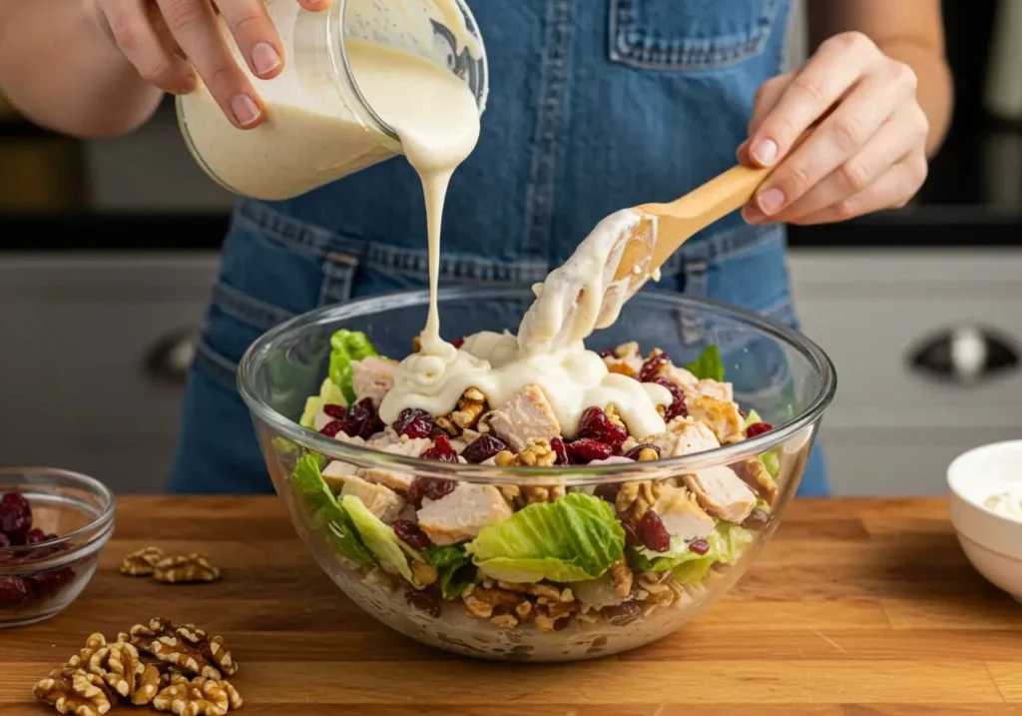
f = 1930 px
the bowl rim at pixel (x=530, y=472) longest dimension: 9.1 in
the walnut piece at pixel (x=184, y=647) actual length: 1.8 in
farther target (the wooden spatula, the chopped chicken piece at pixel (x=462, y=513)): The wooden spatula
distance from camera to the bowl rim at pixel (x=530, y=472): 28.1 in
